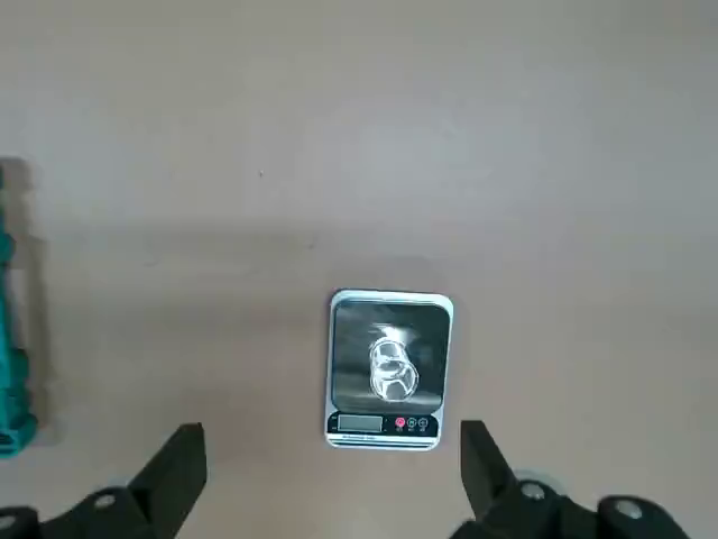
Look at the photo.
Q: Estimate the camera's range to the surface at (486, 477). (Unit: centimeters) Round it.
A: around 11 centimetres
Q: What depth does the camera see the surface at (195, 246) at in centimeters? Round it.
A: around 51 centimetres
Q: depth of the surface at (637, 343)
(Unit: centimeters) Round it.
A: around 56 centimetres
